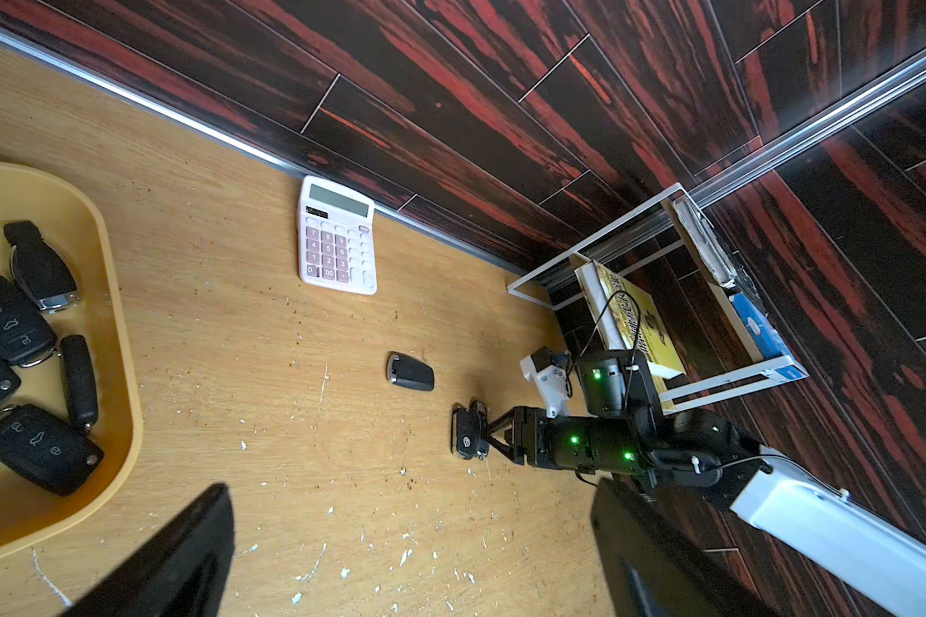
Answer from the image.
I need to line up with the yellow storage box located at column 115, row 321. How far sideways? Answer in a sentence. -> To be in line with the yellow storage box located at column 115, row 321, the fingertips should slide 0.222 m to the left.
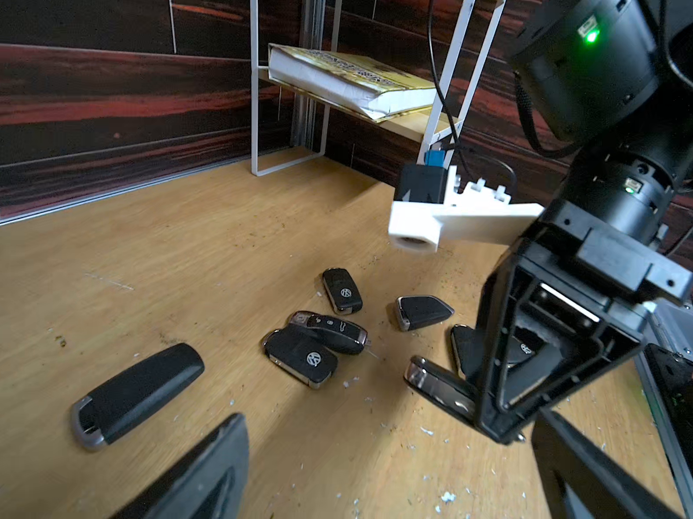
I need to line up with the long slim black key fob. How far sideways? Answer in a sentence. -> To be in line with the long slim black key fob, the fingertips should slide 0.175 m to the left.
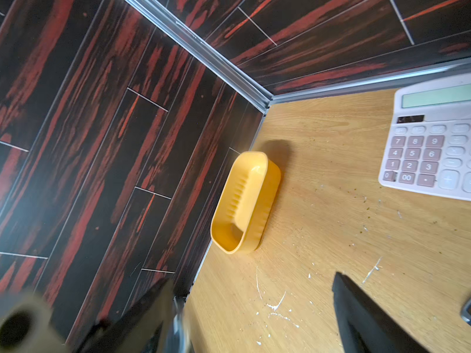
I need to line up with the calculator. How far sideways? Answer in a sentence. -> To be in line with the calculator, the fingertips should slide 0.262 m to the right.
